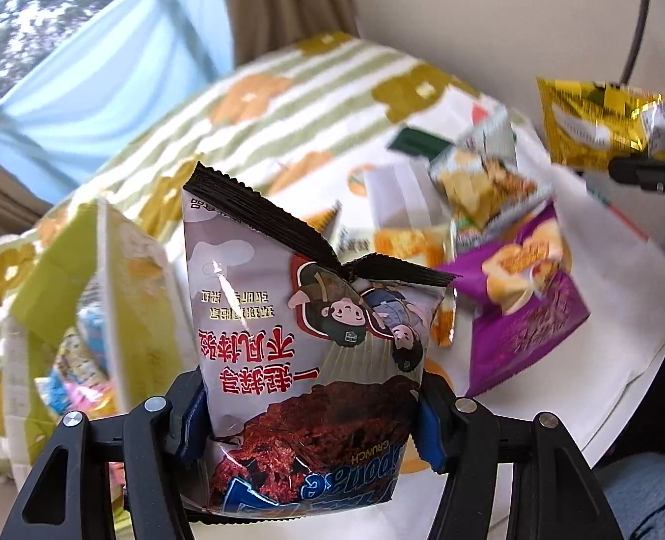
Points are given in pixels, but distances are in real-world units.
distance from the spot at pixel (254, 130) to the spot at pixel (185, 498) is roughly 824 millimetres
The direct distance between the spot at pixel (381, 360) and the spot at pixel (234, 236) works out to 53 millimetres.
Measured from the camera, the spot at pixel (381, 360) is 83 millimetres away.
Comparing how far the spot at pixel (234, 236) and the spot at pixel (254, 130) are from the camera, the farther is the spot at pixel (254, 130).
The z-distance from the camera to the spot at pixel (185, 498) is 63 millimetres.
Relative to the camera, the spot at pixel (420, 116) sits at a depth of 359 millimetres.
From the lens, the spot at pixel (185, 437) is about 62 millimetres away.
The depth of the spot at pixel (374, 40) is 966 millimetres.
